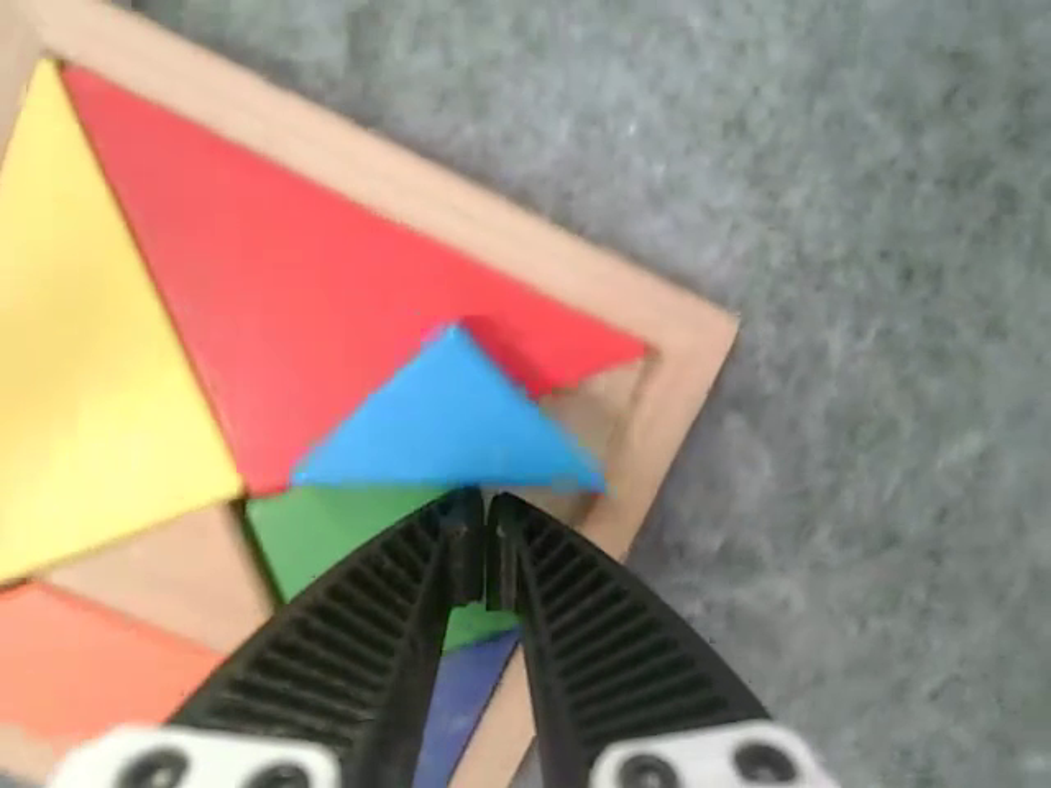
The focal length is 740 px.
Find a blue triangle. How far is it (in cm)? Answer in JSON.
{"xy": [450, 419], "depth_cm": 11.8}
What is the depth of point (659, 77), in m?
0.12
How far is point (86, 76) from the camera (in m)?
0.11
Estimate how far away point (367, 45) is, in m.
0.12
